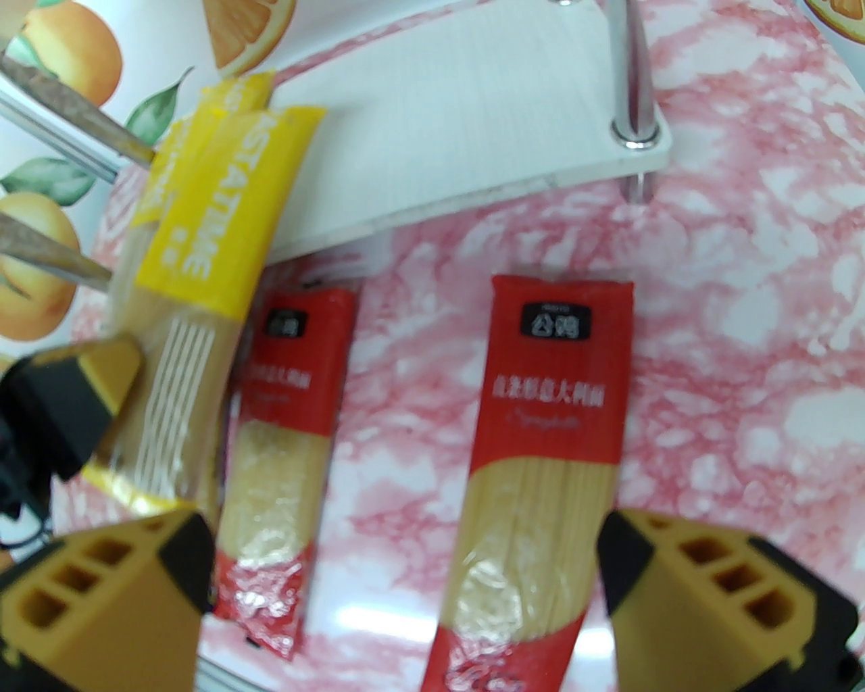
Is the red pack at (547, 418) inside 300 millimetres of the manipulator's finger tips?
yes
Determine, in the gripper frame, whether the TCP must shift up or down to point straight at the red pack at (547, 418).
down
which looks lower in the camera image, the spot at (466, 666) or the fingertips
the spot at (466, 666)
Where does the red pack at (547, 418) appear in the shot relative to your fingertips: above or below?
above
